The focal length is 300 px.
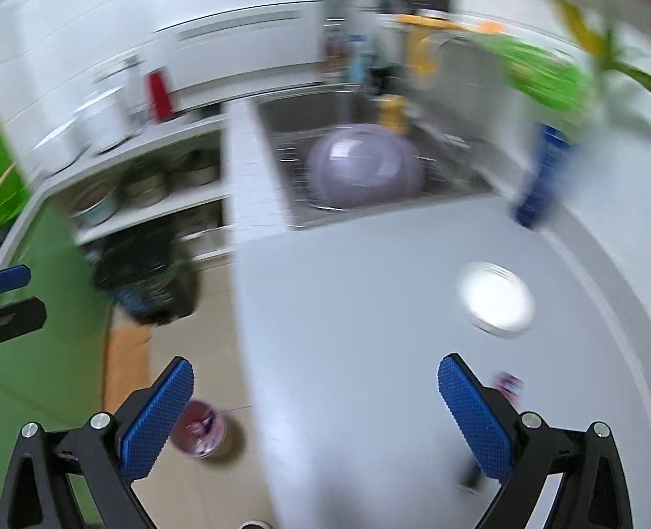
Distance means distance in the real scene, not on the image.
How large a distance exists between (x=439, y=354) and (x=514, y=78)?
1.369 ft

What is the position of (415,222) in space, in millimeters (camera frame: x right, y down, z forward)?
(137, -65, 429)

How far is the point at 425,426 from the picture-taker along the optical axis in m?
0.24

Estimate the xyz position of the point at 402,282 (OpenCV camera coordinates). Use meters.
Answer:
(0.095, 0.022, 0.355)

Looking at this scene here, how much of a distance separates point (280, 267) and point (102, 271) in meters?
1.10

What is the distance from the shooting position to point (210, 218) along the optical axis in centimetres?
142.9

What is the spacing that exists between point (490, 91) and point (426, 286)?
46.2 cm

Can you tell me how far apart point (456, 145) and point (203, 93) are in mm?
860

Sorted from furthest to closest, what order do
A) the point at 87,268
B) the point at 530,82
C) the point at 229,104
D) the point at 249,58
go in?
the point at 87,268
the point at 229,104
the point at 249,58
the point at 530,82

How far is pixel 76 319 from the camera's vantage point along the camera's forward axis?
94.1cm

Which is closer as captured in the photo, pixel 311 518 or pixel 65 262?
pixel 311 518

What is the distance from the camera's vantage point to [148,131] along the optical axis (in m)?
0.96

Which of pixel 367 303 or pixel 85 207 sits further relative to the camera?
pixel 85 207

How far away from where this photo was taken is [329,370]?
0.934 ft

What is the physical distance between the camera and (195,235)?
1328 millimetres

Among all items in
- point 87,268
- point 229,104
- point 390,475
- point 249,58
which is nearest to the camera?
point 390,475

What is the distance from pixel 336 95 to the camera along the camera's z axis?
93.2cm

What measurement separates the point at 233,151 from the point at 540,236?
648 millimetres

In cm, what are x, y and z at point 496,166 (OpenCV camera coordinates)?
(35.9, -20.9, 52.0)

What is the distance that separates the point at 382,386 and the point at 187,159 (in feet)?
4.43

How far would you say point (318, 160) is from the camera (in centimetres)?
52.5

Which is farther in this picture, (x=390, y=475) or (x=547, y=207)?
(x=547, y=207)

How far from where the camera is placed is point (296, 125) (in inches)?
38.40
